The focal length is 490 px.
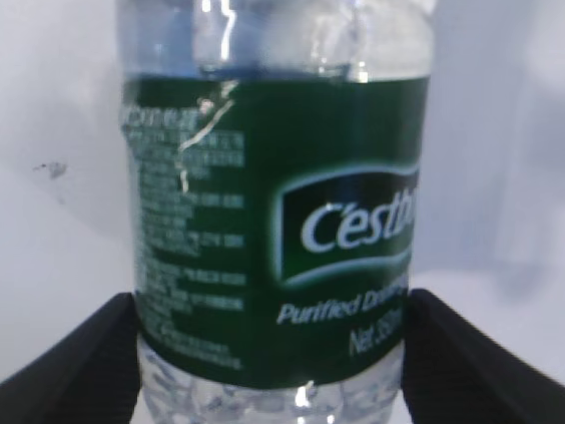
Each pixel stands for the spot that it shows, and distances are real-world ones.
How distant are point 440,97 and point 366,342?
0.072 meters

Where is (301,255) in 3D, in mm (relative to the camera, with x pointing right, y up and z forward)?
(3, -7, 82)

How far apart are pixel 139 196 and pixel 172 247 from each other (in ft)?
0.041

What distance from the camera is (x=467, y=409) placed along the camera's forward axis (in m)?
0.086

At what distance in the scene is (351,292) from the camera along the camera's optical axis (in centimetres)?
8.6

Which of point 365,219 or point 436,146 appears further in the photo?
point 436,146

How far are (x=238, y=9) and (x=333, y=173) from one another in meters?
0.029

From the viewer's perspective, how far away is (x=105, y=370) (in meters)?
0.095

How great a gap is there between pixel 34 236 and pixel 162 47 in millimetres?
90

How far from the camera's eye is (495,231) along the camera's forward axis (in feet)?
0.465

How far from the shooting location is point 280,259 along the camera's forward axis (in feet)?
0.268

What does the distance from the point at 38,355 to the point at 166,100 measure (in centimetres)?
11.8

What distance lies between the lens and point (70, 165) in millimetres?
137

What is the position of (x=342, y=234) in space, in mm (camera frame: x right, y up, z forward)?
(10, -4, 82)

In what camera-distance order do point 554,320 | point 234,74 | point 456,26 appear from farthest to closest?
point 554,320
point 456,26
point 234,74

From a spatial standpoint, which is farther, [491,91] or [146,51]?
[491,91]

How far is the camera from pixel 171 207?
0.085 metres

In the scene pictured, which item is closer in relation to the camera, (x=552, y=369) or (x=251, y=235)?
(x=251, y=235)

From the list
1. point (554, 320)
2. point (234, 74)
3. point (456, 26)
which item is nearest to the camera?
point (234, 74)

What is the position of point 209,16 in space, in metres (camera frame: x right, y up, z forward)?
(-0.011, 0.031, 0.077)

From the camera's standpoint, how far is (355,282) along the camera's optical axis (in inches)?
3.37

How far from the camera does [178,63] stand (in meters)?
0.079
